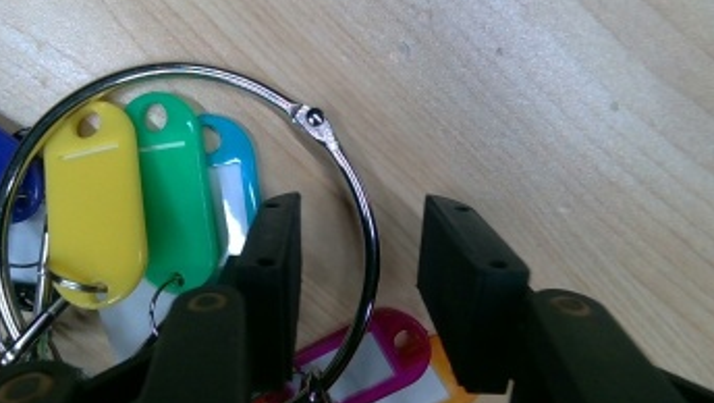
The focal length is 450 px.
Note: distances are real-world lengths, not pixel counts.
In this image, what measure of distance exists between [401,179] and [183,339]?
0.07 metres

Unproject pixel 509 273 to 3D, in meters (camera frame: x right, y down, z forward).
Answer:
(0.024, 0.011, 0.072)

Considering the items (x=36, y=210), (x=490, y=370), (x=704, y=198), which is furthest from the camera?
(x=704, y=198)

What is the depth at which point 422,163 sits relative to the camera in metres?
0.12

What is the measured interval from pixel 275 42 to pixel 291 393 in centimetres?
8.3

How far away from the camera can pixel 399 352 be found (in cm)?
11.9

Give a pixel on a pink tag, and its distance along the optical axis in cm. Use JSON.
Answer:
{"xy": [372, 358], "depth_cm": 11.9}

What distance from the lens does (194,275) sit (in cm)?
10.4

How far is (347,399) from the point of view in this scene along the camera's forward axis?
0.394 ft

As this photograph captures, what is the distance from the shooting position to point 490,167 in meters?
0.12

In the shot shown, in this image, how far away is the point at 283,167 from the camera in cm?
11.1

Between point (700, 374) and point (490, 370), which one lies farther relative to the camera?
point (700, 374)

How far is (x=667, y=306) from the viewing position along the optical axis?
0.429ft

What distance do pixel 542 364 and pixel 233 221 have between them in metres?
0.07

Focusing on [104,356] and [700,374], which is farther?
[700,374]

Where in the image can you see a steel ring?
[358,196]

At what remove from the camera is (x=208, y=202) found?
10.3cm

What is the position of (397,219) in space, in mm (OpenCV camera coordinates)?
(10, 5, 117)
